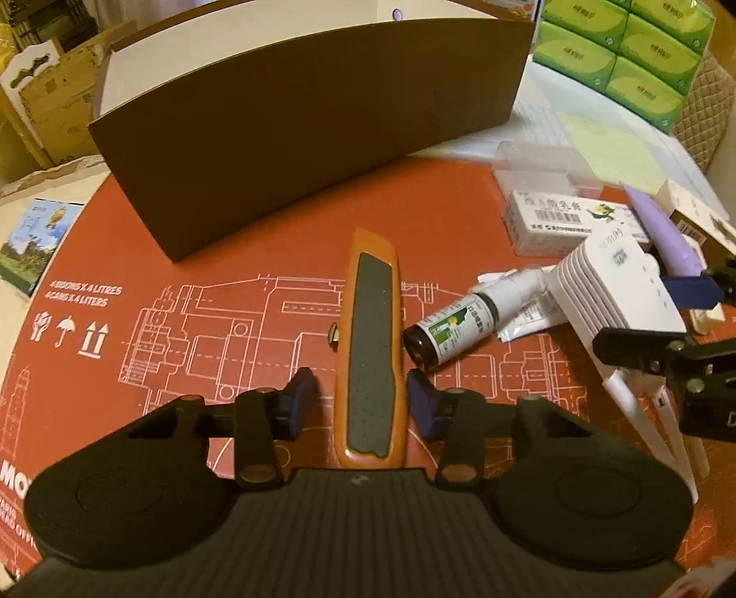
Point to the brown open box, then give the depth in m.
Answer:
[300,139], 0.194 m

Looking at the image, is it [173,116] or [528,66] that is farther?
[528,66]

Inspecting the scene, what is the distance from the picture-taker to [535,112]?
0.32m

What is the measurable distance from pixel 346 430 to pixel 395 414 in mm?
23

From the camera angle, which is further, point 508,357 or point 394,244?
point 394,244

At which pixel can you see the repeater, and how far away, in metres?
(611,286), 0.127 metres

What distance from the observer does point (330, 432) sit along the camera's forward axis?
15.5cm

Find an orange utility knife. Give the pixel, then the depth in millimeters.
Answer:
(369, 350), 158 millimeters

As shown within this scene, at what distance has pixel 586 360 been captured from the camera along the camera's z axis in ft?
0.56

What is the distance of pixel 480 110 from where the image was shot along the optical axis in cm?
26.2

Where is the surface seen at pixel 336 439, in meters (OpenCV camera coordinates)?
(-0.010, 0.065, 0.139)

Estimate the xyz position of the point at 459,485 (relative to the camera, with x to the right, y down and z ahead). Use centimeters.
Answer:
(2.0, 3.8, 5.7)

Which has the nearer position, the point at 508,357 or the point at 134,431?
the point at 134,431

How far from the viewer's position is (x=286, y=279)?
0.20 metres

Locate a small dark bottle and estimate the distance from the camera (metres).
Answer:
(454,330), 0.158 metres

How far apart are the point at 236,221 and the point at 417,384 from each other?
0.525ft

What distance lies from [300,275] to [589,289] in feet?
0.52

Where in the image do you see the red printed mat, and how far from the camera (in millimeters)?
(231,258), 212 millimeters

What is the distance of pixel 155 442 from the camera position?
63mm

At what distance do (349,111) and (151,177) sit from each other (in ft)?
0.41

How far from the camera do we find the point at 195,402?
89mm

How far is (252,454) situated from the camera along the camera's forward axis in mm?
68
